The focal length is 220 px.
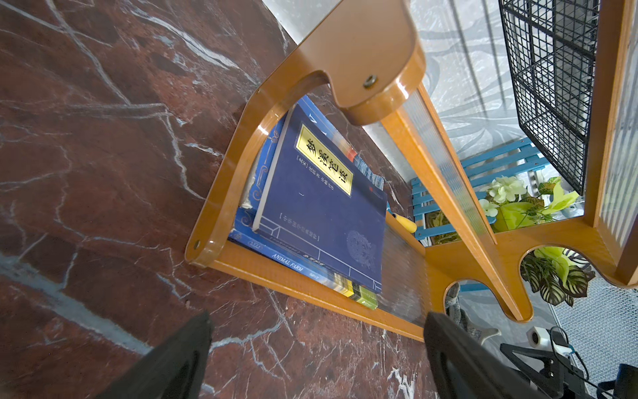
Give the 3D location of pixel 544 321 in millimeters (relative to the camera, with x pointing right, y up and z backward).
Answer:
(637, -322, -624)

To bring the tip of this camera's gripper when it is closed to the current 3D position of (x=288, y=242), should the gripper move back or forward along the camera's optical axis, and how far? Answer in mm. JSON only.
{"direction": "forward", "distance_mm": 85}

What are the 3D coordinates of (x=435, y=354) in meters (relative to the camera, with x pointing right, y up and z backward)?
(0.046, -0.057, -0.087)

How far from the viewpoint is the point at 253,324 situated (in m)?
0.185

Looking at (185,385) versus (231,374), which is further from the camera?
(231,374)

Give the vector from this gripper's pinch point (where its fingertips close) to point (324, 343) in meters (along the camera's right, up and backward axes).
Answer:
(0.008, -0.094, -0.142)

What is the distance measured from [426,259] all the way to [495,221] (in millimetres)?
162

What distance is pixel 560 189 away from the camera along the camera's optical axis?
0.424 metres

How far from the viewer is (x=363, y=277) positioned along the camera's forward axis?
9.88 inches

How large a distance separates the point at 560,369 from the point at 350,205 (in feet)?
1.440

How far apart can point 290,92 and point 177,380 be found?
0.492ft

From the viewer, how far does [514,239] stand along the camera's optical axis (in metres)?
0.412

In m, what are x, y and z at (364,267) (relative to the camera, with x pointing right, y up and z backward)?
(0.054, -0.074, -0.256)

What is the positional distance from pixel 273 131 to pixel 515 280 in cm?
46.8

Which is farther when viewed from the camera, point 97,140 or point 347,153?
point 347,153

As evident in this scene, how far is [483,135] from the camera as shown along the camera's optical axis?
0.564m

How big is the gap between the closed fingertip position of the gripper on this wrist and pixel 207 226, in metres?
0.094

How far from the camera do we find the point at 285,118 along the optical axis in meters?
0.210

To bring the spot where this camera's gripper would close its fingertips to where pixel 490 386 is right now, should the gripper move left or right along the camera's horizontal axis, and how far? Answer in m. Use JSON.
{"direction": "right", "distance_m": 0.047}

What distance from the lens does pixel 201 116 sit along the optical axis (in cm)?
20.7

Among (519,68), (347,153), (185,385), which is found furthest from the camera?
(519,68)

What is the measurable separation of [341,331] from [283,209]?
0.169m

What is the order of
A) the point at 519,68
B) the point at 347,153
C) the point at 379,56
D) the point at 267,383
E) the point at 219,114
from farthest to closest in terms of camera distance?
the point at 519,68, the point at 347,153, the point at 219,114, the point at 267,383, the point at 379,56

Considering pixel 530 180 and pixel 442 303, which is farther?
pixel 530 180

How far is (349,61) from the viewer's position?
4.53 inches

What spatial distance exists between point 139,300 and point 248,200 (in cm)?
8.5

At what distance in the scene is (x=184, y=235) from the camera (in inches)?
6.53
